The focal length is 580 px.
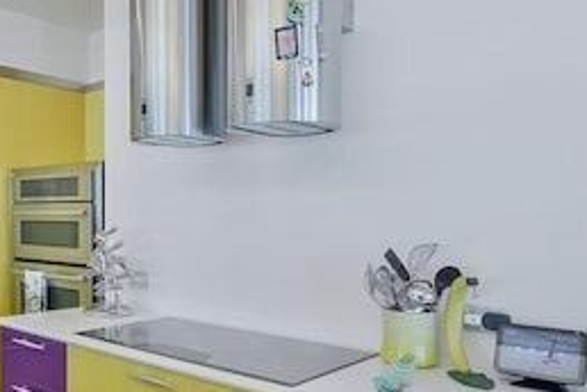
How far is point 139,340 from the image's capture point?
1.99 metres

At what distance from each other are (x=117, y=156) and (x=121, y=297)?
71 centimetres

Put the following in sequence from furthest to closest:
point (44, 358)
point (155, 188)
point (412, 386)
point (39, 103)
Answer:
1. point (39, 103)
2. point (155, 188)
3. point (44, 358)
4. point (412, 386)

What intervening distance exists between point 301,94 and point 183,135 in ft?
1.72

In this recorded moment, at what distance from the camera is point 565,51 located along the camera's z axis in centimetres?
188

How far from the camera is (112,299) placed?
8.49 feet

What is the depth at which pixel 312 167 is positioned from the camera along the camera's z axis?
2.26 metres

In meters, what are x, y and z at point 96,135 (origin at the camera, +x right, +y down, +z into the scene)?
(-1.36, -0.42, 3.80)

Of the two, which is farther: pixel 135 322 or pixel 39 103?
pixel 39 103

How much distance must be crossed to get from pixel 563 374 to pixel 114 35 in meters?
2.37

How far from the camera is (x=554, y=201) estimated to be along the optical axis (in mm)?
1879

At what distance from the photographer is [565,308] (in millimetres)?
1854

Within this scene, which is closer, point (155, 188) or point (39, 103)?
point (155, 188)

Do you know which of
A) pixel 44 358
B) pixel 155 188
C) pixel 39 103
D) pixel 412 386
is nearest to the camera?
pixel 412 386

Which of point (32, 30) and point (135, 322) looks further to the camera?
point (32, 30)

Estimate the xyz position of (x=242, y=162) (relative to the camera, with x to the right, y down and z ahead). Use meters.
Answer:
(-0.23, -0.13, 2.41)

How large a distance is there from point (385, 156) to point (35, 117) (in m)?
2.43

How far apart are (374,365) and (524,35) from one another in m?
1.06

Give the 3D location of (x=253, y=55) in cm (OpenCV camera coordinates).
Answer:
(-15, -45, 194)

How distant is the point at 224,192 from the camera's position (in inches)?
96.5

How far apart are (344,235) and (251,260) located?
412 millimetres

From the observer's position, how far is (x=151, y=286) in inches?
104

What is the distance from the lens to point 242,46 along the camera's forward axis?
195cm
